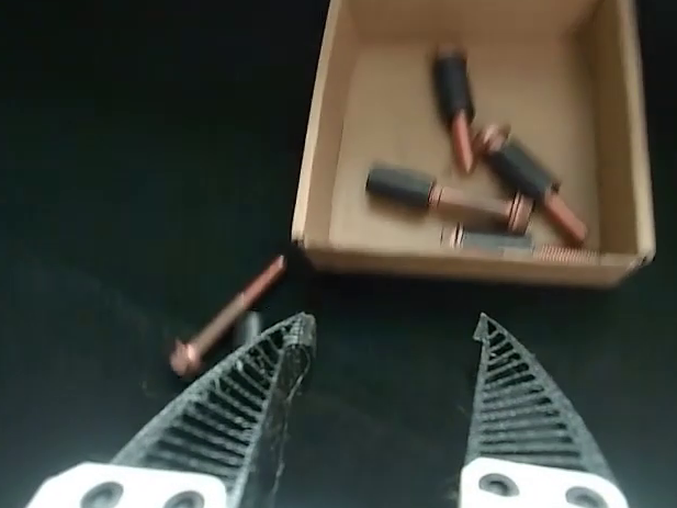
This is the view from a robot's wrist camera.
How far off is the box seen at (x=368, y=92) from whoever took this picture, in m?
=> The camera sees the box seen at (x=368, y=92) at a depth of 0.302 m.
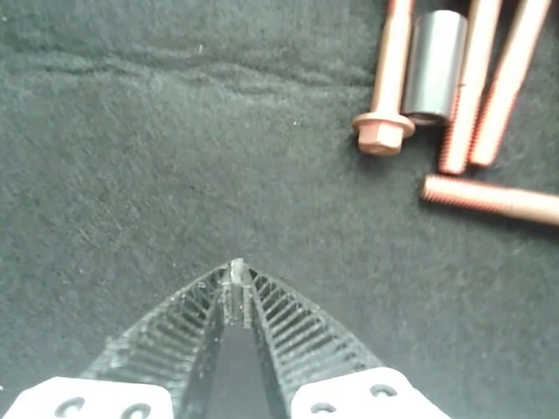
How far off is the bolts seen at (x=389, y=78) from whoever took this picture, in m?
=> The camera sees the bolts seen at (x=389, y=78) at a depth of 0.142 m.
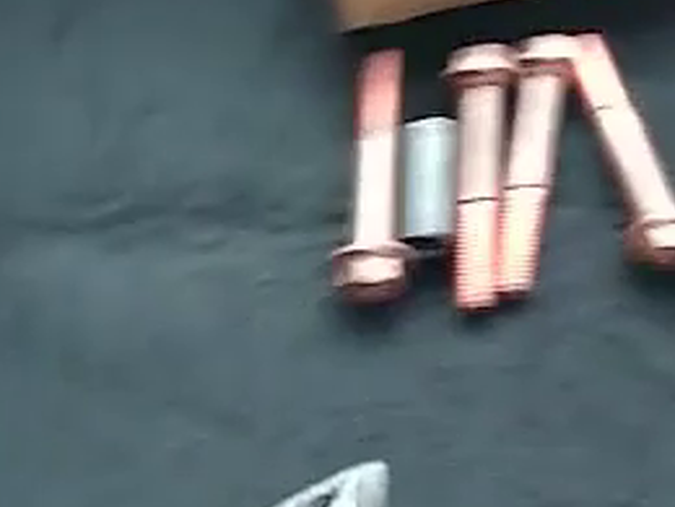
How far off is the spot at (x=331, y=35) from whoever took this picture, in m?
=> The camera sees the spot at (x=331, y=35) at a depth of 0.397 m.
